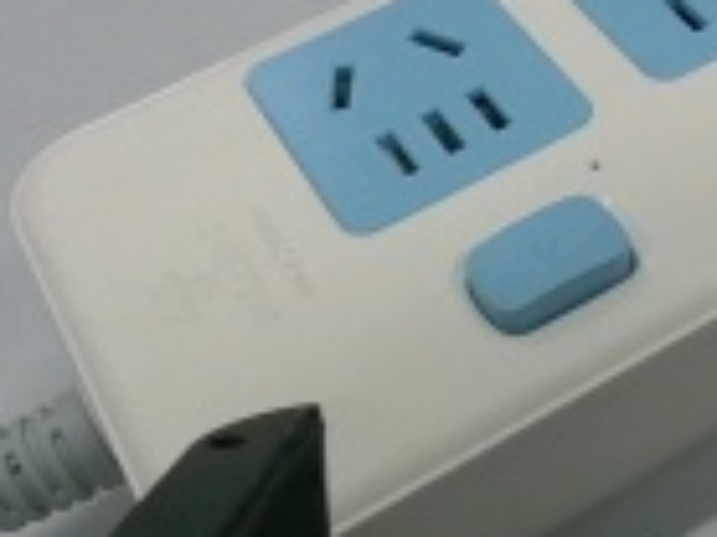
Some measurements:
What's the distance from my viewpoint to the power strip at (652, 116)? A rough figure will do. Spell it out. thirteen centimetres
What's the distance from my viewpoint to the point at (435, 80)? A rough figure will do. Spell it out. fifteen centimetres
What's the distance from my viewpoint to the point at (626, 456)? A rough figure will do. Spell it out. thirteen centimetres
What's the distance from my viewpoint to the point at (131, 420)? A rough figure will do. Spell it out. twelve centimetres
